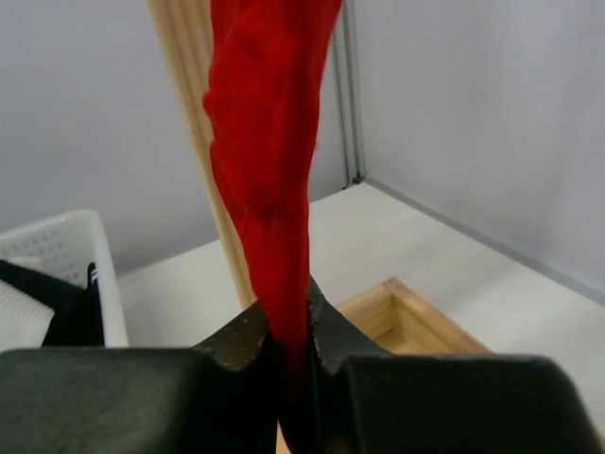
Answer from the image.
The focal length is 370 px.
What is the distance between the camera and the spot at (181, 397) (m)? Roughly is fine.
0.03 m
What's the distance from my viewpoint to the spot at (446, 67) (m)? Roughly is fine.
0.44 m
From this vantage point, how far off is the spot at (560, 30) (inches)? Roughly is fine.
13 in
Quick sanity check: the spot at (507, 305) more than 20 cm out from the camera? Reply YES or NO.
YES
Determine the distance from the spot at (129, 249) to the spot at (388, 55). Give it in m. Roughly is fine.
0.47 m
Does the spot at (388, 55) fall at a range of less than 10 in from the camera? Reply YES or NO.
NO
